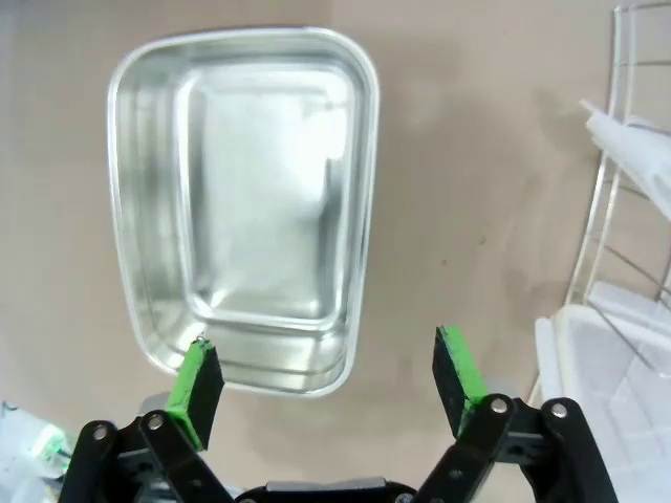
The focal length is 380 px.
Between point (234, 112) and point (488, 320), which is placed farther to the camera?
point (488, 320)

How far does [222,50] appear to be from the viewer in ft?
0.625

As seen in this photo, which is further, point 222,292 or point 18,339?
point 18,339

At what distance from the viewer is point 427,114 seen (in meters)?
0.198

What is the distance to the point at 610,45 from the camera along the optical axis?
0.543ft

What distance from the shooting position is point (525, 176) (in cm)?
20.2

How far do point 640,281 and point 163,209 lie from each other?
1.079 ft

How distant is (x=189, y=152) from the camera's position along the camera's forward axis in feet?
0.724

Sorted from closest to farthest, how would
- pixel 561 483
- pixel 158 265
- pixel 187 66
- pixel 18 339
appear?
1. pixel 561 483
2. pixel 187 66
3. pixel 158 265
4. pixel 18 339

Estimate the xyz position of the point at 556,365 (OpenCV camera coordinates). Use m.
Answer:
(0.110, 0.054, 0.166)

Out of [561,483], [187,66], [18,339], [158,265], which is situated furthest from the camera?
[18,339]

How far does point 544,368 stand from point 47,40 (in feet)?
1.340

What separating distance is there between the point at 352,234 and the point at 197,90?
0.129 meters

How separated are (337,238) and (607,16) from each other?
22.9 centimetres

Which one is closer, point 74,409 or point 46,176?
point 46,176

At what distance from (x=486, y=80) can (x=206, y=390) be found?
204 millimetres

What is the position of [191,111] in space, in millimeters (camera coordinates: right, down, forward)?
(-91, -90, 210)

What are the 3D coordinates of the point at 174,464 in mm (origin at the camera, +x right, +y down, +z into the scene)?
(-38, 47, 73)

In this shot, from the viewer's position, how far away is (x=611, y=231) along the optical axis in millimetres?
204

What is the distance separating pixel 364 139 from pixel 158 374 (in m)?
0.244

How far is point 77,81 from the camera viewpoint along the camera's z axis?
8.33 inches

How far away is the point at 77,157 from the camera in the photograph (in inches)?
9.05

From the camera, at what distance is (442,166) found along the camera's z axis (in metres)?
0.206
